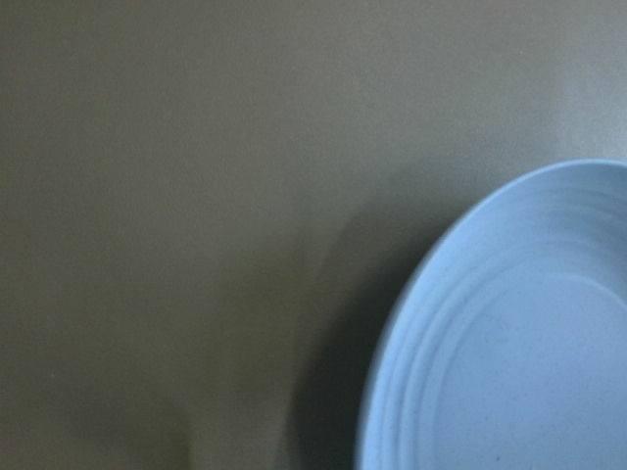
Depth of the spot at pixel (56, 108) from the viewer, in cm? It's about 14.6 cm away.
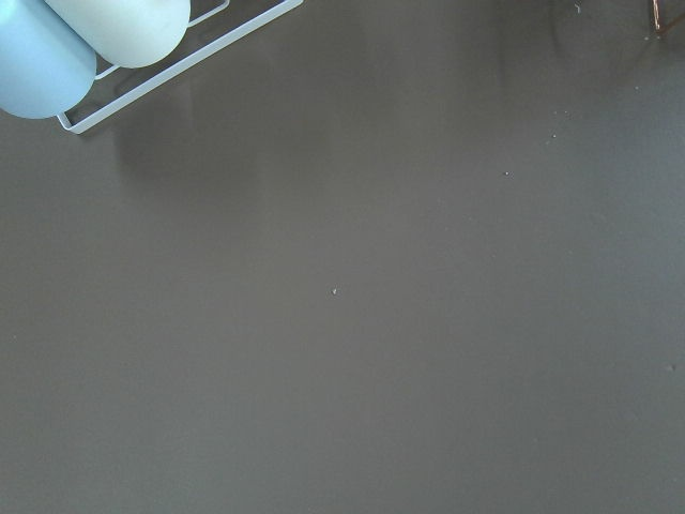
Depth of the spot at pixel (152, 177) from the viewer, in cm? It's about 42.4 cm away.
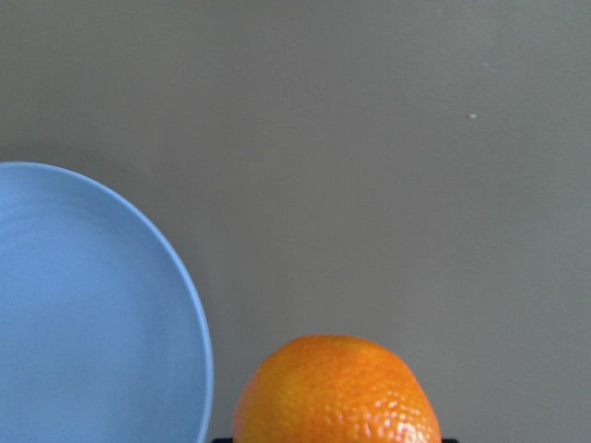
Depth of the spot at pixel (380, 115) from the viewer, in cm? It's about 23.9 cm away.
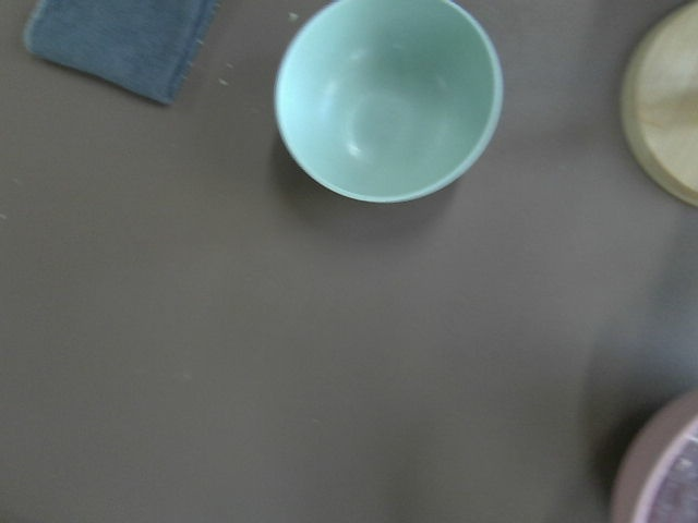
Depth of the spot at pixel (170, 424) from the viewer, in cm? It's about 36.4 cm away.
